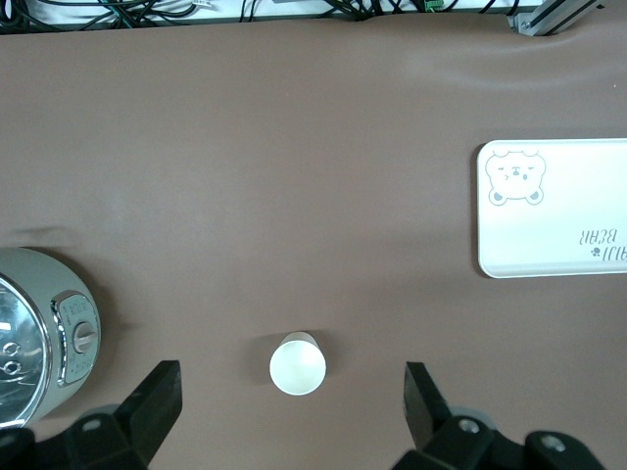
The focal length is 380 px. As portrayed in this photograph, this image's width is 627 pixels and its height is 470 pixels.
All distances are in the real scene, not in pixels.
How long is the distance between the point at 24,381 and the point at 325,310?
0.43 m

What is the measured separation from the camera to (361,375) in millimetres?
611

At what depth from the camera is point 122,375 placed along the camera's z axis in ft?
1.93

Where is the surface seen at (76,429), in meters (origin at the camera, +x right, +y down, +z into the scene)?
(-0.066, 0.053, 0.104)

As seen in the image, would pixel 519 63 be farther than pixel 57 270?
Yes

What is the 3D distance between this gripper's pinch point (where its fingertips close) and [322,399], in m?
0.48

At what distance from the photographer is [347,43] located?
593 mm

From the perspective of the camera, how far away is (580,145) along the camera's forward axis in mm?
621

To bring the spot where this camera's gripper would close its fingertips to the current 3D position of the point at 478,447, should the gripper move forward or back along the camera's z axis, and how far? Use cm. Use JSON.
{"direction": "back", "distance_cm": 6.8}

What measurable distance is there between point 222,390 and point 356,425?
22.2 centimetres

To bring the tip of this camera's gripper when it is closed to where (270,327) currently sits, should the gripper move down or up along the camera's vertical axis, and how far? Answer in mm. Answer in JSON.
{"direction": "down", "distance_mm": 77}

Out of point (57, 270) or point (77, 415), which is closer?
point (57, 270)

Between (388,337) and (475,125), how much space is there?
0.37 meters

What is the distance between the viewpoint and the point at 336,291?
23.80 inches

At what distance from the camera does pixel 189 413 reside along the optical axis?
0.60 metres

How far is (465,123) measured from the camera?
0.61m

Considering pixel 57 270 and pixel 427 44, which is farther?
pixel 427 44

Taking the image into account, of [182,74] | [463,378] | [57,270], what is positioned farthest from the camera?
[463,378]

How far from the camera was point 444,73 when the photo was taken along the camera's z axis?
0.60 meters

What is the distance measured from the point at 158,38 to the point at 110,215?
281 millimetres

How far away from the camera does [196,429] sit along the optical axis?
59.7cm

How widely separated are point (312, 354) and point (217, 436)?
23.2 centimetres

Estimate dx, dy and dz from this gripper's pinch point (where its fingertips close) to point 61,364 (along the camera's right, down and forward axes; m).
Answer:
(-0.311, 0.096, 0.309)

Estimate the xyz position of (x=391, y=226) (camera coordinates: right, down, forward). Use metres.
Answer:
(0.119, -0.020, 0.607)

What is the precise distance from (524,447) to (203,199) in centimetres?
55.1

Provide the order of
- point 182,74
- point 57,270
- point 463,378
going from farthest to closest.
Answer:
point 463,378 > point 182,74 > point 57,270

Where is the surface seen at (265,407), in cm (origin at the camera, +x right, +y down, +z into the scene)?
(-8.2, 26.9, 60.3)
